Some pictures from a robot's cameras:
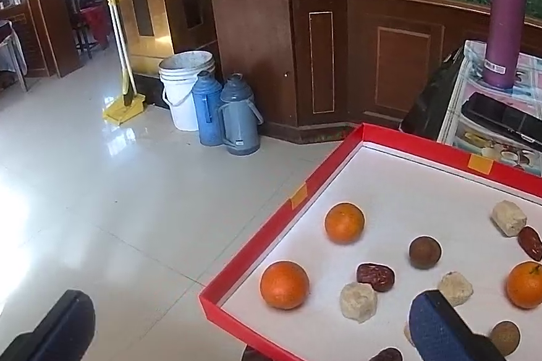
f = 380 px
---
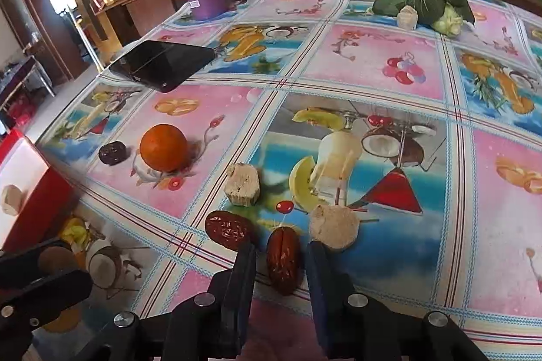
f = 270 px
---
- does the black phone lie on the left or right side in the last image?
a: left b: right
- a: left
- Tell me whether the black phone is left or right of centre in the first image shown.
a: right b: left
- a: right
